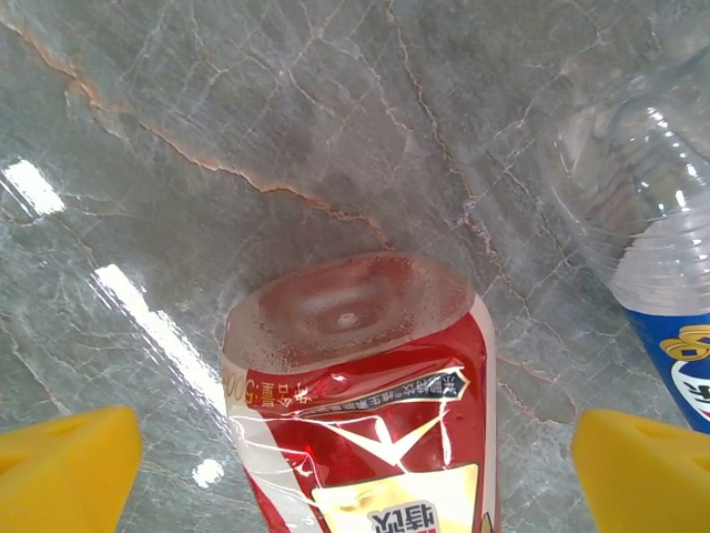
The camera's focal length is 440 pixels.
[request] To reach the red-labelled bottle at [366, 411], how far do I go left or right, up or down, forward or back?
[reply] Right: 2 millimeters, then up: 3 millimeters, then forward: 3 millimeters
